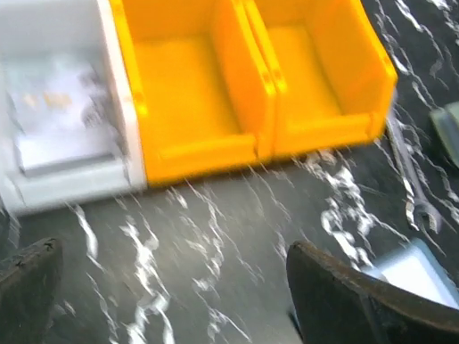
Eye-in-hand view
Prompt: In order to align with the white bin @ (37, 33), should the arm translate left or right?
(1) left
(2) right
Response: (1)

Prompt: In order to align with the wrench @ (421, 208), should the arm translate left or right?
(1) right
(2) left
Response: (1)

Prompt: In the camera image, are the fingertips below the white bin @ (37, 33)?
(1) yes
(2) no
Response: (1)

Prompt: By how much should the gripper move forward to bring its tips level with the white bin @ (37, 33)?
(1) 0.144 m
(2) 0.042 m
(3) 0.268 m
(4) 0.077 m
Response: (3)

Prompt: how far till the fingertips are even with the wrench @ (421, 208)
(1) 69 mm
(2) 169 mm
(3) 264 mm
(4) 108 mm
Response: (2)

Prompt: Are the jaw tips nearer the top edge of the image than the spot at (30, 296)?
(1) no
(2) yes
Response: (2)

